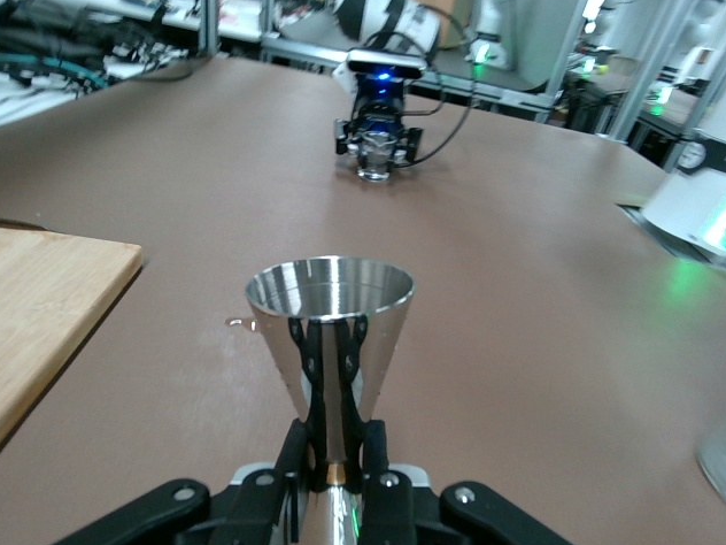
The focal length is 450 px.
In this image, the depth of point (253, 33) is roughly 173.0 cm.
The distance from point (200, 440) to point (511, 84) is 210.6 cm.
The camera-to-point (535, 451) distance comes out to 29.9 cm.
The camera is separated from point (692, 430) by 34.2 cm.
